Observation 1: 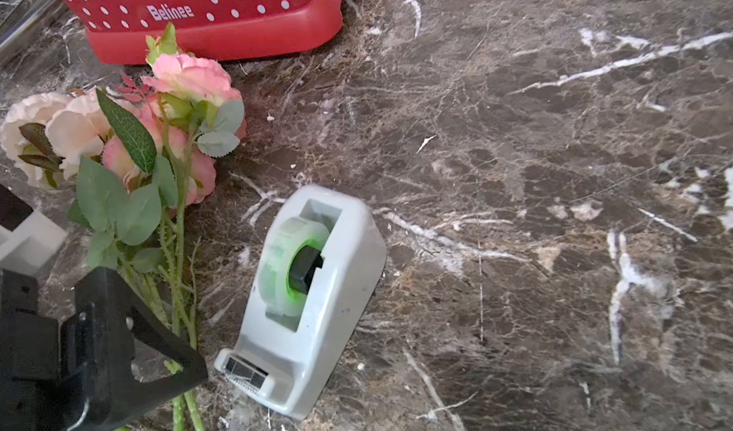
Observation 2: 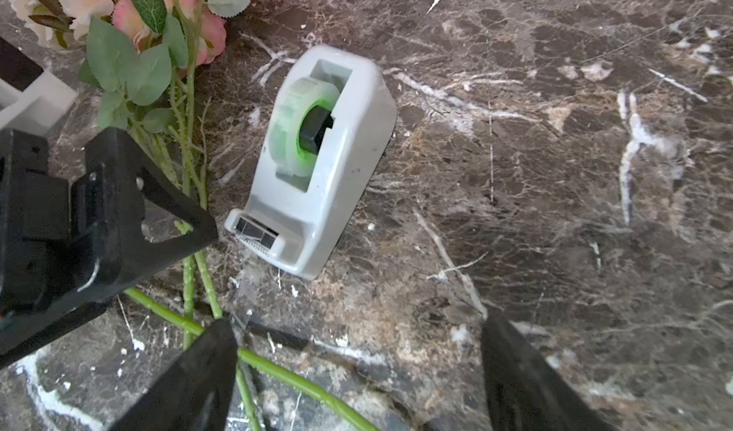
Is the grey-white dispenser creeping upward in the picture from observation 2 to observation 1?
No
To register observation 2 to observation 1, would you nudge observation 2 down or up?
Down
